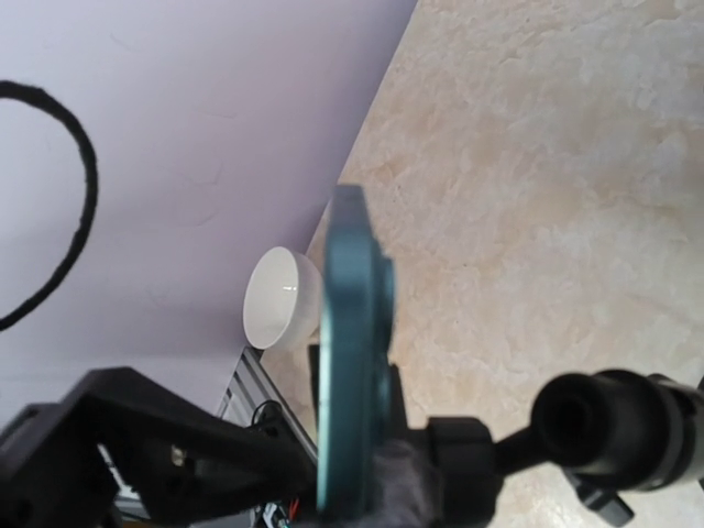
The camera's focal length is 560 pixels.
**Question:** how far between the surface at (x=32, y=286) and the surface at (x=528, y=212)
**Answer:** 0.545 metres

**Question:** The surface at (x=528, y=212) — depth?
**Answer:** 0.445 metres

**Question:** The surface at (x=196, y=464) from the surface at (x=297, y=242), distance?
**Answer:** 0.567 metres

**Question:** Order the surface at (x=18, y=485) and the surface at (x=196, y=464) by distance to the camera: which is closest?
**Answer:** The surface at (x=18, y=485)

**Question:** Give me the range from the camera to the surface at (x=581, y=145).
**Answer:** 0.417 metres

